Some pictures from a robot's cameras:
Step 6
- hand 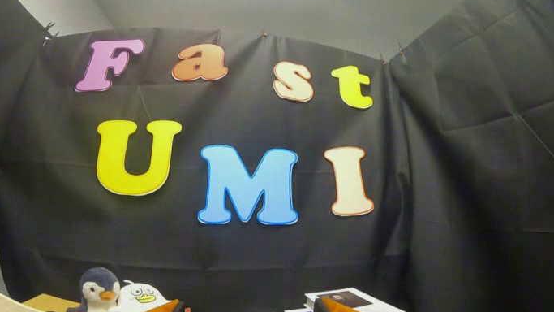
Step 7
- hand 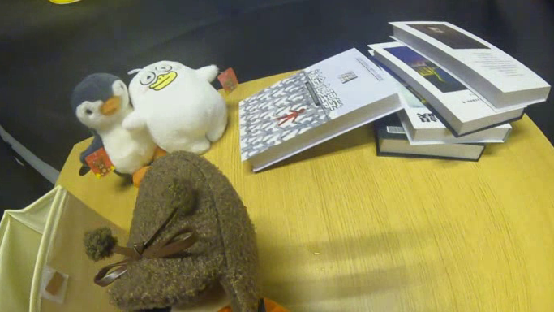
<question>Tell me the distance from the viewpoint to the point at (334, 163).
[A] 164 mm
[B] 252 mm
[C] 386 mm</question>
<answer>[C]</answer>
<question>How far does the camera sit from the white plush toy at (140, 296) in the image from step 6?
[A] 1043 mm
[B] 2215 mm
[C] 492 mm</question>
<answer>[C]</answer>
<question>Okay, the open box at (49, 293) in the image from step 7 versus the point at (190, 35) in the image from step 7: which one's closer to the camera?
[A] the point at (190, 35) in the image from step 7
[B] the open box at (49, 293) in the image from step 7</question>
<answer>[B]</answer>
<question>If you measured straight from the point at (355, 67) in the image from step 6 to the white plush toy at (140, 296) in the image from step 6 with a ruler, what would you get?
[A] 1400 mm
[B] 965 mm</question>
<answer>[A]</answer>
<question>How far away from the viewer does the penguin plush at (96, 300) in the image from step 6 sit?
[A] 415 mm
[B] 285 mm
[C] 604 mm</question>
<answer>[A]</answer>
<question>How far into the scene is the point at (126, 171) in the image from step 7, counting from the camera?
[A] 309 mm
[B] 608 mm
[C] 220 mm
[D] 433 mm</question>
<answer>[D]</answer>
